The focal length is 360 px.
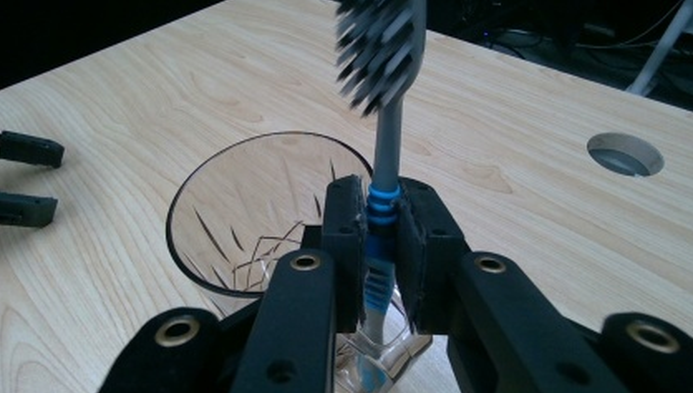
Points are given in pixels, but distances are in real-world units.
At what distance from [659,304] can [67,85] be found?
0.560 metres

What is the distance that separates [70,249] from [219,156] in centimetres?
18.2

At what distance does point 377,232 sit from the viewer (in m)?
0.093

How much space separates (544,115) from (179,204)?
11.81 inches

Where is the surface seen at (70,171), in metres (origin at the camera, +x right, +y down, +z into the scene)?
(-0.236, -0.021, 0.306)

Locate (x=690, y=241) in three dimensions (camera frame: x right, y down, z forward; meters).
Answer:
(0.211, 0.027, 0.219)

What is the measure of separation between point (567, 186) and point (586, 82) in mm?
148

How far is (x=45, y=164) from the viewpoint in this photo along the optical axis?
303mm

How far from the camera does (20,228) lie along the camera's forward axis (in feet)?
0.876

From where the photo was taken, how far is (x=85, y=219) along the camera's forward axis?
26.9 cm

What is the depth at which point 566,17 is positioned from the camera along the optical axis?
1.427 meters

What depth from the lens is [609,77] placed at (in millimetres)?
1478

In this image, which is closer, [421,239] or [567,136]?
[421,239]

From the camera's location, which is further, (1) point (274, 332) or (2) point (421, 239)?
(2) point (421, 239)

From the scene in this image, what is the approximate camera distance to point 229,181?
157 mm

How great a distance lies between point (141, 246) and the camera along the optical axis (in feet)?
0.814

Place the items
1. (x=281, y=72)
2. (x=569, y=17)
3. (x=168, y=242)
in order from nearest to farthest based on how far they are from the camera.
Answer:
(x=168, y=242) < (x=281, y=72) < (x=569, y=17)

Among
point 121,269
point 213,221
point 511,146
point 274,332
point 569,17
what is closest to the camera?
point 274,332

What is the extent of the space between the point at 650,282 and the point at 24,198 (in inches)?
15.76

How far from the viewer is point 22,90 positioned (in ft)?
1.323

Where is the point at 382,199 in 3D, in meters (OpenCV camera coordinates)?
(0.009, 0.001, 0.090)

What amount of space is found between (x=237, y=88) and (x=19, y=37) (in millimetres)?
497
